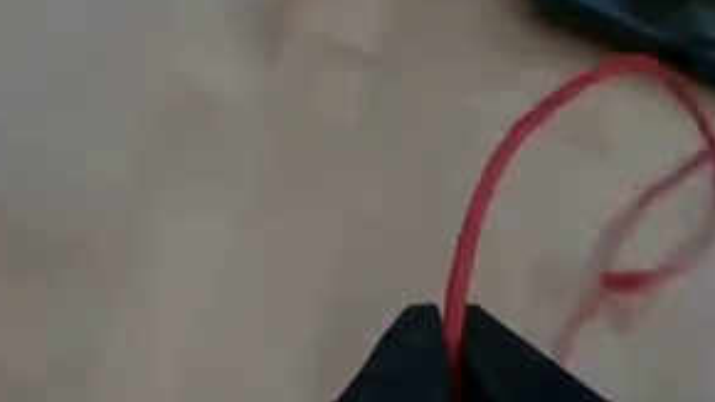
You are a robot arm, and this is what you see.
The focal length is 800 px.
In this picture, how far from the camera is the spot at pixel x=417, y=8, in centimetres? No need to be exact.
The spot at pixel x=417, y=8 has a depth from the camera of 43 cm.
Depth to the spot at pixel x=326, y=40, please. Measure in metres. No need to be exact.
Relative to the camera, the spot at pixel x=326, y=40 sits at a depth of 0.40 m.
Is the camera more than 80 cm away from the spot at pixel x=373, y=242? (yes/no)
No.
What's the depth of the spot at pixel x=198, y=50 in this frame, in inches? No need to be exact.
The z-distance from the camera to the spot at pixel x=198, y=50 is 15 in.
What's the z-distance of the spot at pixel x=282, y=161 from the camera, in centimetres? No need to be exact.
The estimated depth of the spot at pixel x=282, y=161 from the camera is 34 cm.
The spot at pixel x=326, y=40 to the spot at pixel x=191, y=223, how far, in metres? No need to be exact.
The segment joining the spot at pixel x=326, y=40 and the spot at pixel x=191, y=223 has a length of 0.13 m.
